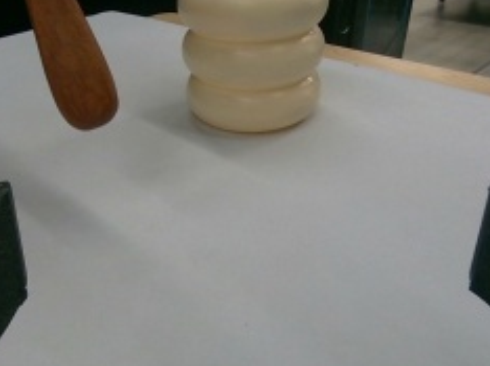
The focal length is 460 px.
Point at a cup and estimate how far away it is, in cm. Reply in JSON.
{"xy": [250, 5], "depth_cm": 27.7}
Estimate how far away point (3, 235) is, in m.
0.08
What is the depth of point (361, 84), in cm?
39.9
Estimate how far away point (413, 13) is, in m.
3.27
